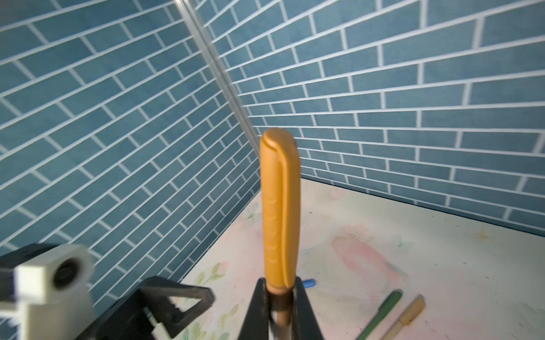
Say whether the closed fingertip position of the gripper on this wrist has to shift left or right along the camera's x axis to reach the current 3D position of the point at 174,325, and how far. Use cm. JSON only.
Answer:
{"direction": "left", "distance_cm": 10.2}

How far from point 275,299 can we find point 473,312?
1.497ft

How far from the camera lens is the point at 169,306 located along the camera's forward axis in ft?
0.63

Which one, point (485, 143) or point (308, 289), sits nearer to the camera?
point (485, 143)

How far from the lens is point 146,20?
0.51 meters

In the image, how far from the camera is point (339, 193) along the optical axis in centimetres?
63.3

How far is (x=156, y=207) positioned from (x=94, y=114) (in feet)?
0.91

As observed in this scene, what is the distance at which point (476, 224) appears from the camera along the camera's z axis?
1.371 ft

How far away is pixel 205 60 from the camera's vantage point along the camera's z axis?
2.069ft

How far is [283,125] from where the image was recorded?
0.65 meters

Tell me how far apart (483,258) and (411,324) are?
0.630 feet

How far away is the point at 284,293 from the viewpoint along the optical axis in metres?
0.08

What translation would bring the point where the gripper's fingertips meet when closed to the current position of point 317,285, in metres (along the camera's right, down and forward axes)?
(0.098, 0.191, 0.368)

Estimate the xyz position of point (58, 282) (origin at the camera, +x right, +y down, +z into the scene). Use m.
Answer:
(-0.150, 0.066, 0.131)

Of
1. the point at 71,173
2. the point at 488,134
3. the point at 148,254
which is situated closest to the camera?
the point at 488,134

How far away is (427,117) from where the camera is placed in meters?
0.36

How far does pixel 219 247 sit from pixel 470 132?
71.0 centimetres

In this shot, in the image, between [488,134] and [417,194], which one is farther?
[417,194]

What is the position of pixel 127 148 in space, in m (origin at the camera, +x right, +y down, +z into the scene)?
(-0.412, -0.076, 0.525)

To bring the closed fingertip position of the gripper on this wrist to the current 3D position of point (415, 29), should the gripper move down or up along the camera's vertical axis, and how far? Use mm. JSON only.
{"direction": "up", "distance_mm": 267}

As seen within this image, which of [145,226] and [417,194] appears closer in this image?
[417,194]

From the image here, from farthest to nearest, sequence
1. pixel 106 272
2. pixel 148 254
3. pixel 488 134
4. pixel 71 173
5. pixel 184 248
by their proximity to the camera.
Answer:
pixel 184 248
pixel 148 254
pixel 106 272
pixel 71 173
pixel 488 134

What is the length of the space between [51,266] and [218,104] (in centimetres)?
64.2

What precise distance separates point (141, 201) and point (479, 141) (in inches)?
31.72

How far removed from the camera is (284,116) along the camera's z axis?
0.62m

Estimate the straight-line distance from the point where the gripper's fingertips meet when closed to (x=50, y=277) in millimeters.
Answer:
149

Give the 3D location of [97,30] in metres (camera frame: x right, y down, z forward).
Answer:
(-0.423, -0.326, 0.451)
